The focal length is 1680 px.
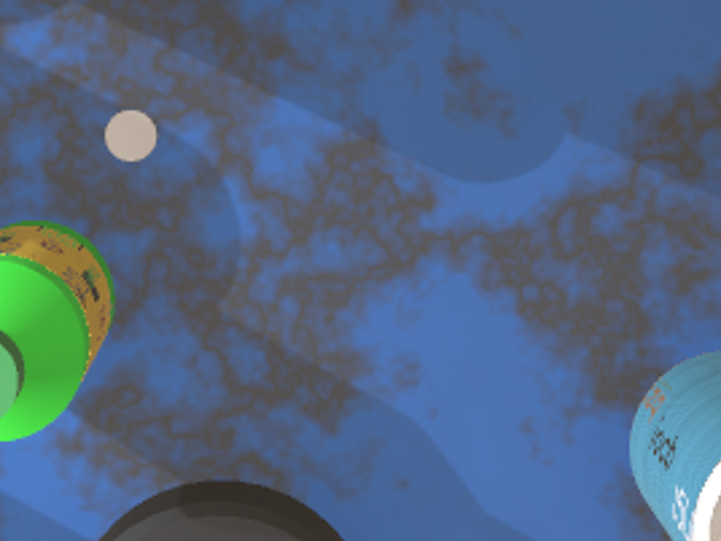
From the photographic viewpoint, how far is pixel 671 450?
0.597 meters

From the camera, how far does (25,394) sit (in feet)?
1.744

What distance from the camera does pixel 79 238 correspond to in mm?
631

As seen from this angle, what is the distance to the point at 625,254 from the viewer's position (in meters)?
0.647

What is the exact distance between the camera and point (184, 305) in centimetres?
64.4
